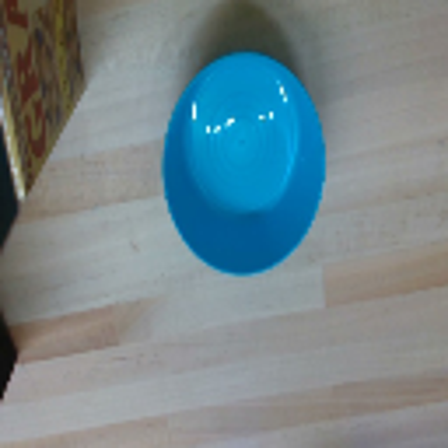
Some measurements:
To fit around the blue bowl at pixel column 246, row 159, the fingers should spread 117 millimetres.
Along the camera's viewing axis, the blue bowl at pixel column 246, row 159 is 343 millimetres out.
